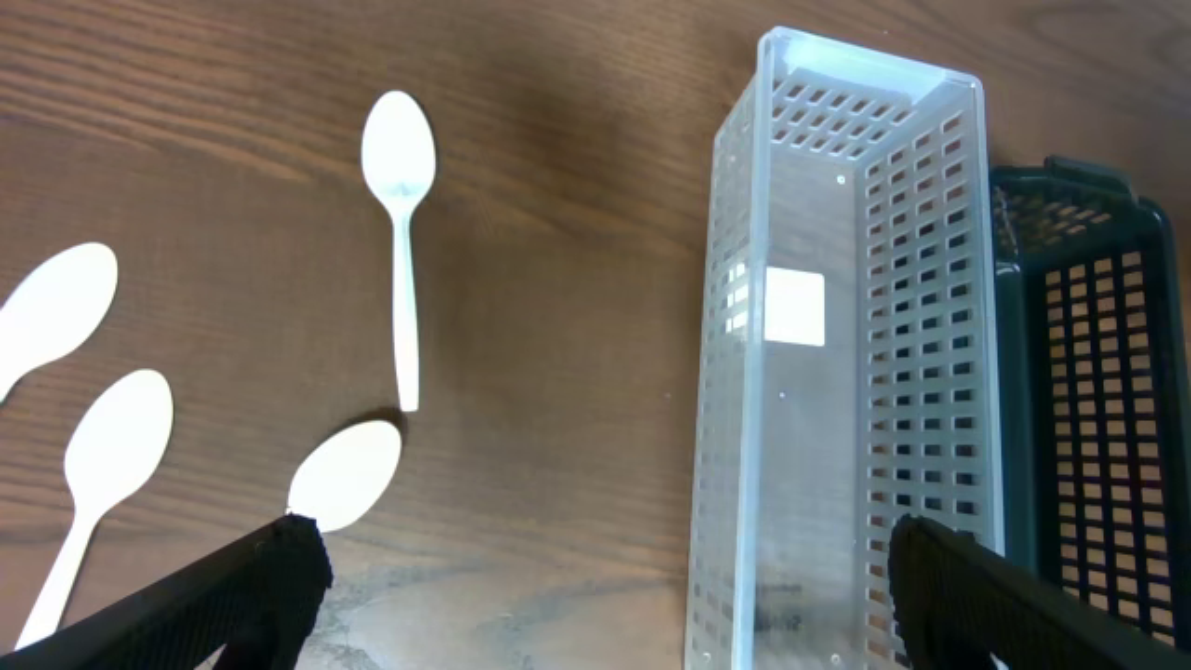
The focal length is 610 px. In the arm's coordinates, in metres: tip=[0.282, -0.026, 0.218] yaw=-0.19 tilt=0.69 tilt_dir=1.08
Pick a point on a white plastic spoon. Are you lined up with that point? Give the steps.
White plastic spoon: pixel (56, 308)
Where the gripper would land if lowered straight down: (490, 484)
Error right in the image ≈ -0.206 m
Error up in the image ≈ 0.080 m
Image right, in the arm's axes = (cos(yaw), sin(yaw)) = (cos(-0.19), sin(-0.19)) = (0.982, -0.189)
Image up, in the arm's axes = (-sin(yaw), cos(yaw)) = (0.189, 0.982)
Move = error right × image right + error up × image up = -0.206 × (0.982, -0.189) + 0.080 × (0.189, 0.982) = (-0.187, 0.117) m
Goal = tip + move = (0.282, -0.026) + (-0.187, 0.117) = (0.095, 0.091) m
Length of the move = √((-0.187)² + 0.117²) = 0.221 m
Lined up (within 0.02 m)? 0.221 ≥ 0.02, so no
